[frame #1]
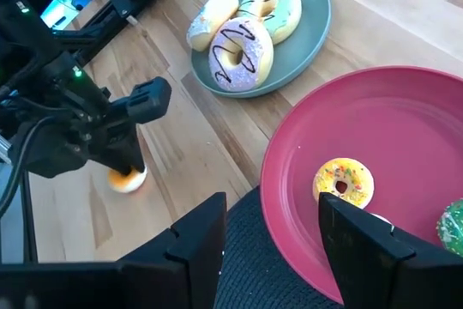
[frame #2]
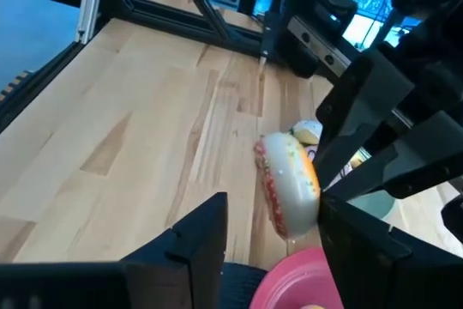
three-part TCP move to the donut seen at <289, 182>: Right 0 centimetres, up 1 centimetre and back 0 centimetres
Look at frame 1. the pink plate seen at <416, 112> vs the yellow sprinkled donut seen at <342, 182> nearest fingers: The yellow sprinkled donut
